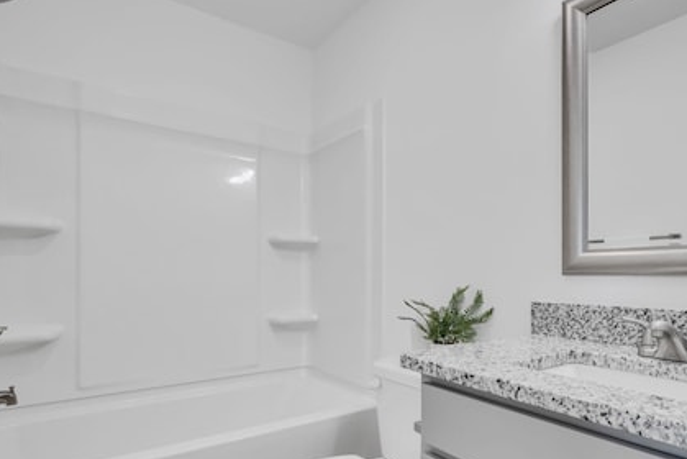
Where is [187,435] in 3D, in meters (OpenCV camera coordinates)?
(-0.77, 1.05, 2.29)

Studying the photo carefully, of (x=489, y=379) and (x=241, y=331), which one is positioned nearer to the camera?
(x=489, y=379)

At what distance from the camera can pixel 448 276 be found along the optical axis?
1.77 meters

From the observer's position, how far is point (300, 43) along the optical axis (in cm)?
287

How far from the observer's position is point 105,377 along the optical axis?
86.2 inches

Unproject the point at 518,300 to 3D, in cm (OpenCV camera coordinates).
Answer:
(60, 24, 146)

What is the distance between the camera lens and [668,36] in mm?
1125

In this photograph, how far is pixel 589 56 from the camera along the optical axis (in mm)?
1289

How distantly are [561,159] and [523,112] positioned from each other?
240 millimetres

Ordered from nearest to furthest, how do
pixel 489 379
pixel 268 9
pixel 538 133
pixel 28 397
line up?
pixel 489 379, pixel 538 133, pixel 28 397, pixel 268 9

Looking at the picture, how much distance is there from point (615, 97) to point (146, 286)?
2.16 metres

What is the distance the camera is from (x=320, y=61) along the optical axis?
2.85 meters

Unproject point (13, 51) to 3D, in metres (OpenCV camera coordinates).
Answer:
(-1.39, -0.75, 2.15)

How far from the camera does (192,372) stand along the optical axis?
2.39m

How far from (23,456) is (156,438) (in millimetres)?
507

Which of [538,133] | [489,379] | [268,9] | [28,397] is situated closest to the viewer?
[489,379]

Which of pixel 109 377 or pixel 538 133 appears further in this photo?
pixel 109 377

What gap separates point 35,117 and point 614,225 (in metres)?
2.37

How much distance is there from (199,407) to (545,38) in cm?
225

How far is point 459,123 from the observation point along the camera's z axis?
176 centimetres

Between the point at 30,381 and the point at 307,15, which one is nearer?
the point at 30,381

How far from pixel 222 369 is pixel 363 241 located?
3.42 ft

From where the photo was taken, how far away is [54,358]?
2.10 metres
